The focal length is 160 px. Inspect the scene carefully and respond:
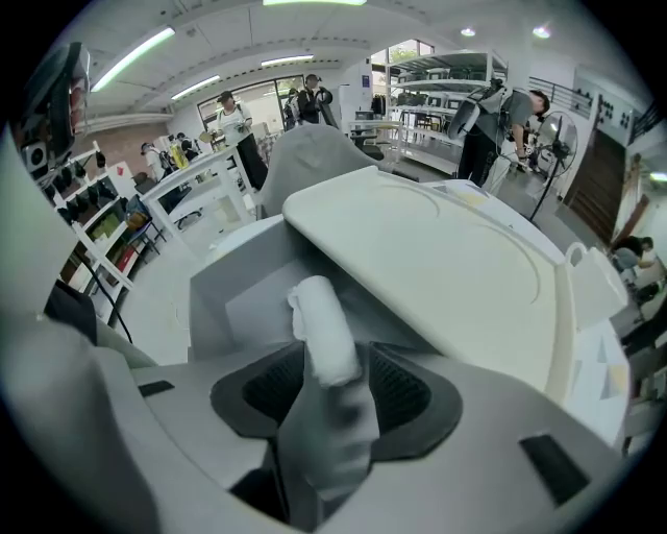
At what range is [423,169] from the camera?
2.244m

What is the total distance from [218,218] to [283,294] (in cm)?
227.1

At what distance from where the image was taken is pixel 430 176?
2.031 metres

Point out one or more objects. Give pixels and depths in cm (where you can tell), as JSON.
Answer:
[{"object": "small white roll", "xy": [324, 329]}, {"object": "grey box wall", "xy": [235, 297], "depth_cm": 16.8}]

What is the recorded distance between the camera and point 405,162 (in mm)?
2514

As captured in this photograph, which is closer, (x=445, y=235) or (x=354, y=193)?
(x=445, y=235)

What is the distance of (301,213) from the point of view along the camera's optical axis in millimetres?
142

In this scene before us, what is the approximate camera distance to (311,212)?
0.464ft

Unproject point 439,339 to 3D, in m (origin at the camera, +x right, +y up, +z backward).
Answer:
(0.052, -0.036, -0.067)

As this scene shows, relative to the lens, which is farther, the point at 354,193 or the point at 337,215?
the point at 354,193

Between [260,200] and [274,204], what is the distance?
66 millimetres

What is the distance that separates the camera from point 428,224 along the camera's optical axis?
0.117 m

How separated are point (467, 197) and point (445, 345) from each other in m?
0.400

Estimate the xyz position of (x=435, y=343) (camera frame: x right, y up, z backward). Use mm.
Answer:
(54, -42, -73)

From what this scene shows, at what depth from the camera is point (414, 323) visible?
0.072 meters

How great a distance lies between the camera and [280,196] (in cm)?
51.1

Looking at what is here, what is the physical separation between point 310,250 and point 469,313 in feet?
0.555

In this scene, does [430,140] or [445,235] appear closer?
[445,235]
